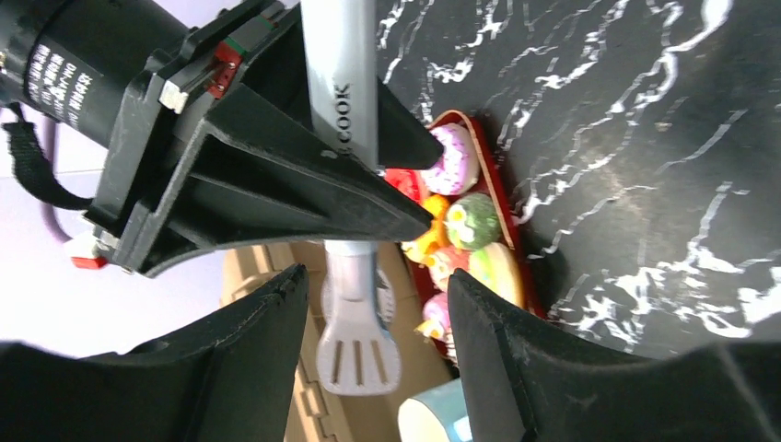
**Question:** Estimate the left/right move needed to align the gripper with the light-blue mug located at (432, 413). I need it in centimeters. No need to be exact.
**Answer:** right 4

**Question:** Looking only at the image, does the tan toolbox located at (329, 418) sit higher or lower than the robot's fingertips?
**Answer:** lower

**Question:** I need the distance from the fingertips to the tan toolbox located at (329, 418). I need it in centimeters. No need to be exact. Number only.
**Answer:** 27

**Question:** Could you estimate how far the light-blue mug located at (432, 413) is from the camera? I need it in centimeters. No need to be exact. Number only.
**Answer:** 32

